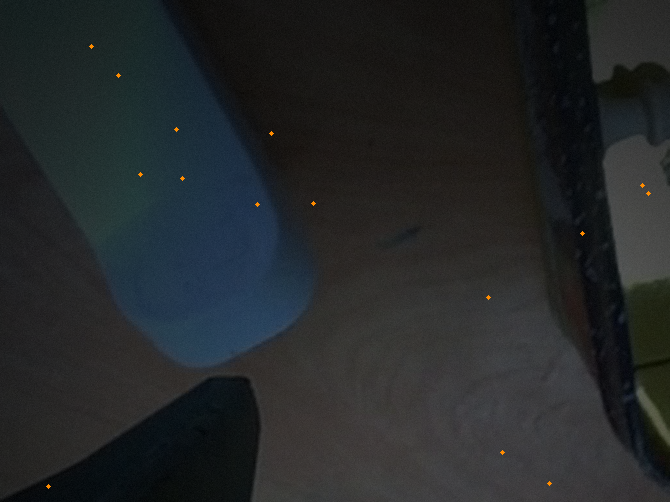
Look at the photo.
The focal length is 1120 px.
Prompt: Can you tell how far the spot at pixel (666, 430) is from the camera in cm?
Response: around 16.7 cm

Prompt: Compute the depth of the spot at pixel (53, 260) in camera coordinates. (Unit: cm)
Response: around 20.0 cm

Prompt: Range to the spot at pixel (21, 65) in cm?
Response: around 17.1 cm

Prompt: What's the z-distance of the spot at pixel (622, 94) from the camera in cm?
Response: around 19.0 cm

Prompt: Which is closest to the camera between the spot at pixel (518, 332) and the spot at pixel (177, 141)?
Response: the spot at pixel (177, 141)

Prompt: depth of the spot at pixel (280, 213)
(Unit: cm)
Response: around 17.7 cm

